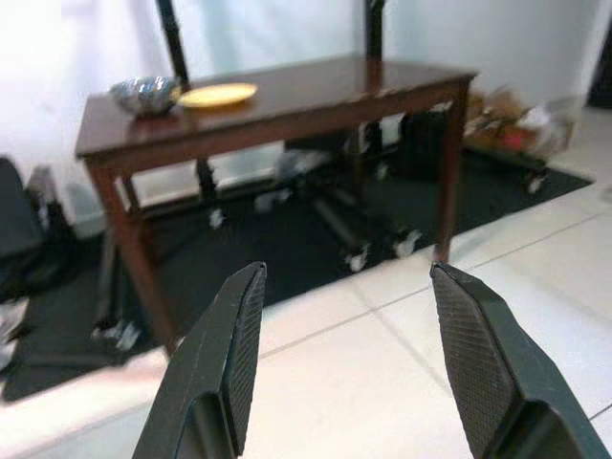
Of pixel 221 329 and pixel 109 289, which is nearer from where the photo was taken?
pixel 221 329

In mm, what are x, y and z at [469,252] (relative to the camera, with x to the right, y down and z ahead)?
(553, 103, 1306)

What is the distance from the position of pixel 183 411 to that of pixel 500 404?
0.06m

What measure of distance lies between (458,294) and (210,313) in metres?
0.06

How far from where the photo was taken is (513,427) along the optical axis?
0.07m

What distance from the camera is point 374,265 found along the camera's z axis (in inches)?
50.54

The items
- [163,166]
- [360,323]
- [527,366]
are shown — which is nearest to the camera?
[527,366]

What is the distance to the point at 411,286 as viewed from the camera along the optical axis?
1188 millimetres

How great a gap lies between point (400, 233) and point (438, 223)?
139mm

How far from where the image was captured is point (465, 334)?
3.44 inches

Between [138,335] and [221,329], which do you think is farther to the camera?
[138,335]

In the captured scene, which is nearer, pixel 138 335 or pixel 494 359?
pixel 494 359

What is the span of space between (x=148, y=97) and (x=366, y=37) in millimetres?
1058

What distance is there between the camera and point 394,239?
1.27 m

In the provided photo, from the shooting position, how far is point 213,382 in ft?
0.22

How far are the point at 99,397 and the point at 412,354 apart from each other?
2.518ft

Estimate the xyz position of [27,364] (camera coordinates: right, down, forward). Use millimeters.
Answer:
(-732, 374, 1013)

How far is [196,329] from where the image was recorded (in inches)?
3.20

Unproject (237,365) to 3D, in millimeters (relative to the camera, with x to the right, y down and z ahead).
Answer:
(-13, 28, 75)

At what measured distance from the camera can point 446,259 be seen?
1.20 metres

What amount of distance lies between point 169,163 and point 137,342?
569mm

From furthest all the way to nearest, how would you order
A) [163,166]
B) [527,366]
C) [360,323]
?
[360,323] > [163,166] > [527,366]

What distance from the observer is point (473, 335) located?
0.272 ft
